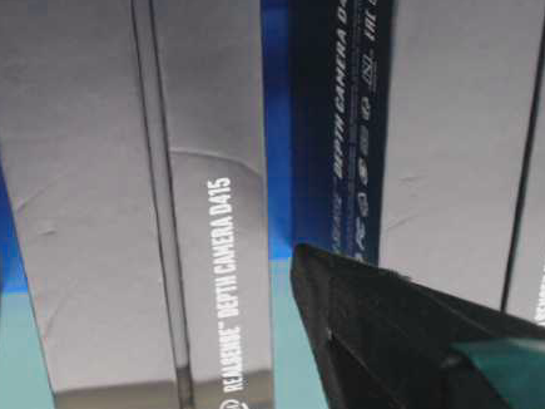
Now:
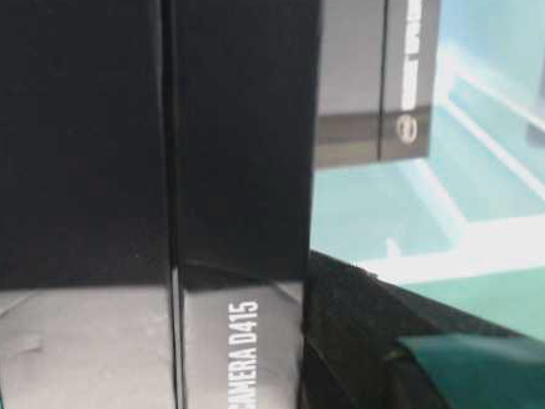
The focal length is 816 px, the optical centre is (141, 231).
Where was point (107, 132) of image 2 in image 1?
out of view
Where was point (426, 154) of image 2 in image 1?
out of view
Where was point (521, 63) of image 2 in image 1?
out of view
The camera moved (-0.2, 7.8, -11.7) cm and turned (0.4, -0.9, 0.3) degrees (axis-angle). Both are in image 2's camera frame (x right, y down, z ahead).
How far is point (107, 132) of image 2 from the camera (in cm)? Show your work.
Match in image 1: out of view, so can't triangulate
Depth ≈ 13.1 cm
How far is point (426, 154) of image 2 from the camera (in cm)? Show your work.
Match in image 1: out of view, so can't triangulate
Depth ≈ 33.0 cm
